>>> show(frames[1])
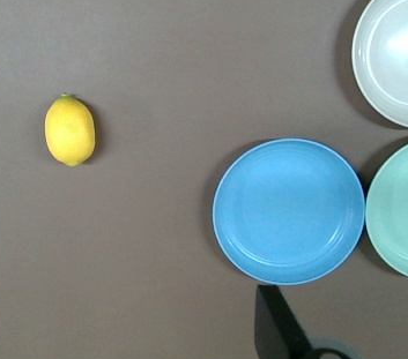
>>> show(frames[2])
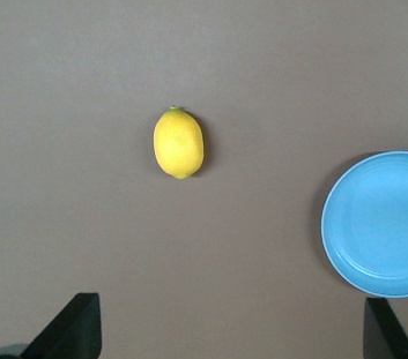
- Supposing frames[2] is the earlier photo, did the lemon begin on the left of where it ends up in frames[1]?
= no
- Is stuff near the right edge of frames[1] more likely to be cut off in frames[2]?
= yes
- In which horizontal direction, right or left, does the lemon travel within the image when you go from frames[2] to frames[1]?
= left
